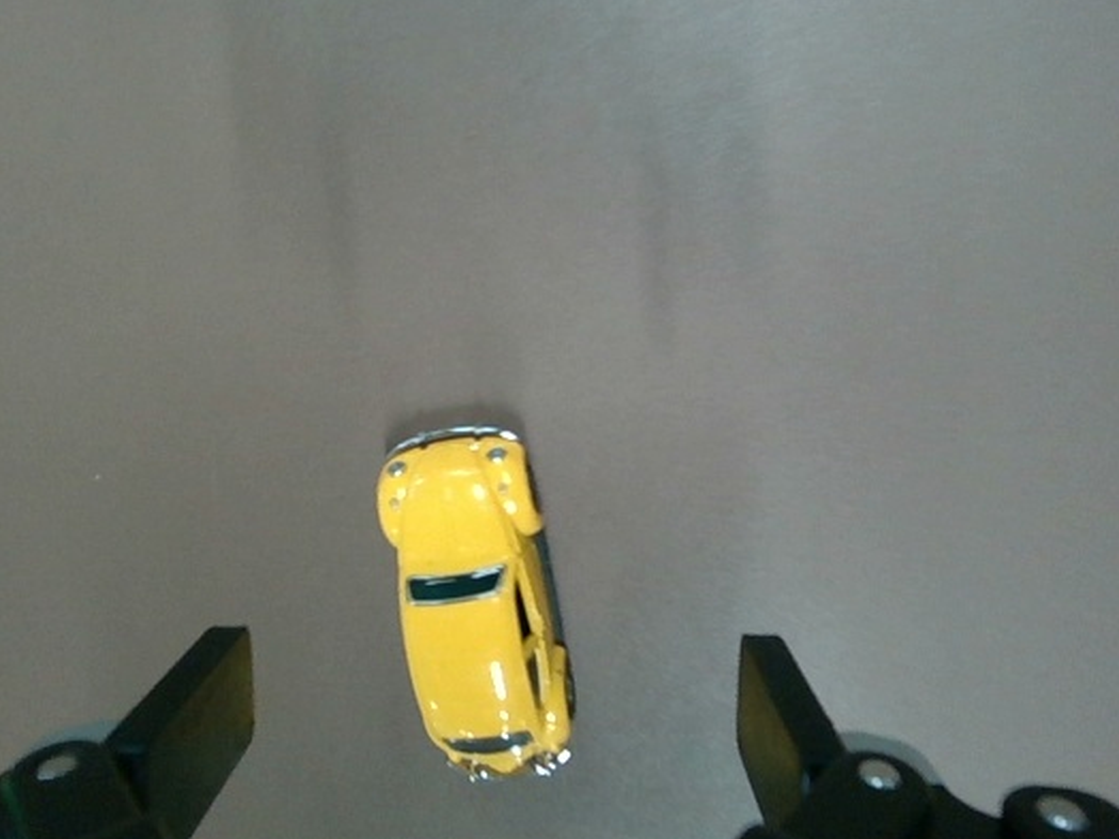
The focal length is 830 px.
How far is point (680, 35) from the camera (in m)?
0.242
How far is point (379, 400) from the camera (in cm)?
26.6
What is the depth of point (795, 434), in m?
0.252
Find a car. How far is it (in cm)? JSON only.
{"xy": [477, 618], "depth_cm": 24.1}
